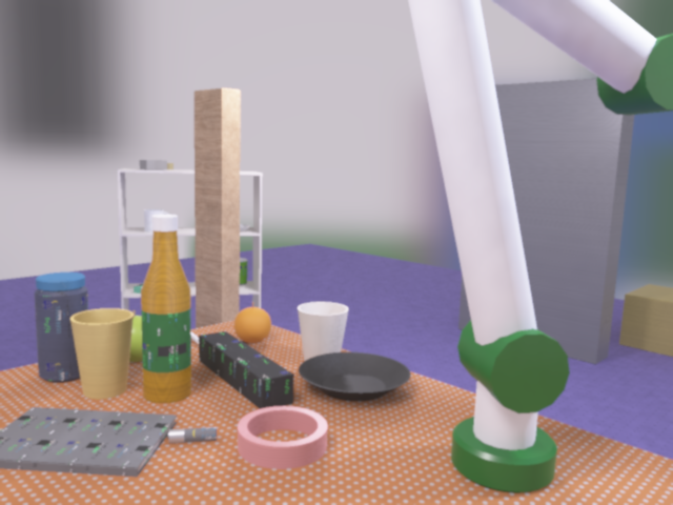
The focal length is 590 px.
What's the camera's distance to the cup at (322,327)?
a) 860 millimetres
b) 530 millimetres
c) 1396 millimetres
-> a
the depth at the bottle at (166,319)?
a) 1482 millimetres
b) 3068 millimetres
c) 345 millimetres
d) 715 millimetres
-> d
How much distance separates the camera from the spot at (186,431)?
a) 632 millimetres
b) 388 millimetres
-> a
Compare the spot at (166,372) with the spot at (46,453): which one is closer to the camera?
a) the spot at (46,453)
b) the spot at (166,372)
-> a
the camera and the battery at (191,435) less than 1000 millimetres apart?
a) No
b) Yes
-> b
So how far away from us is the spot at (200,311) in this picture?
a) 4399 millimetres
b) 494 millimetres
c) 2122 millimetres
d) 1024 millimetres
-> c
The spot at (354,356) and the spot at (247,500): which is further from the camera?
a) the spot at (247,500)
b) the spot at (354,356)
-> b
